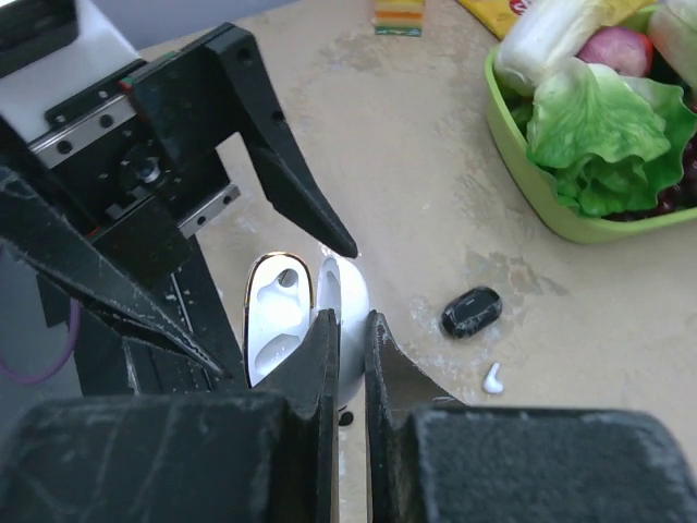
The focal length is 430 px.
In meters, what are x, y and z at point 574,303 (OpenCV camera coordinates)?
(0.232, 0.038, 0.454)

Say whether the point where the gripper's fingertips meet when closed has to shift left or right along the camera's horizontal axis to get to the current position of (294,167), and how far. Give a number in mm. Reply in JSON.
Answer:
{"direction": "left", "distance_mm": 30}

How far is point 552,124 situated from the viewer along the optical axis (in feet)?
1.254

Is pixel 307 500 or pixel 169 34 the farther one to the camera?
pixel 169 34

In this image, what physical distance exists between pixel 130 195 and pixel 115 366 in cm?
27.5

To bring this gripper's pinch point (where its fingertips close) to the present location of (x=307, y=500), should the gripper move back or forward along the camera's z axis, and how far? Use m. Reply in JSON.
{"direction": "back", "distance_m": 0.091}

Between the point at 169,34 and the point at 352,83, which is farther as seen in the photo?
the point at 169,34

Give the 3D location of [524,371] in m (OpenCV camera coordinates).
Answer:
(0.166, 0.102, 0.423)

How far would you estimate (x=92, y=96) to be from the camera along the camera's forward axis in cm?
17.8

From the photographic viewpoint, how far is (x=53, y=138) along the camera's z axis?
0.564 feet

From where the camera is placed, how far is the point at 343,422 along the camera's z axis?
0.399 meters

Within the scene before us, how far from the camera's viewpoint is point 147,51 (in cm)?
61.1

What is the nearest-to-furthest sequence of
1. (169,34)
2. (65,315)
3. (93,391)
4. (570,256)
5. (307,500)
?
(307,500) < (93,391) < (65,315) < (570,256) < (169,34)

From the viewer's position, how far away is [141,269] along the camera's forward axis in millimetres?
225

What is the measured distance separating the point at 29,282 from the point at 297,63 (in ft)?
1.406

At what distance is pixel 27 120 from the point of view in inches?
6.57

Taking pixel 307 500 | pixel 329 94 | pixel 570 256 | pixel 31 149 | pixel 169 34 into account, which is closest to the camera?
pixel 307 500

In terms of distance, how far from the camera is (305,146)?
0.538m

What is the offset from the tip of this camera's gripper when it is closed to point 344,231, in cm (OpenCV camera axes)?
(-0.5, -3.7, 7.8)

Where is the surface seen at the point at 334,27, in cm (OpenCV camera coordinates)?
(-3.3, -35.6, 63.0)

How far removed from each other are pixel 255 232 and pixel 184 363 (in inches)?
6.25

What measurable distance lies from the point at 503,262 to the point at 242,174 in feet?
1.058

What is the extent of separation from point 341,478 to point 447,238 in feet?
0.890

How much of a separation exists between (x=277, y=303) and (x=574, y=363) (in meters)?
0.381

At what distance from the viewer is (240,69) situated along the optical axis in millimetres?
193

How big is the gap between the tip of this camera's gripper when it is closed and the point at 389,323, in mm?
298
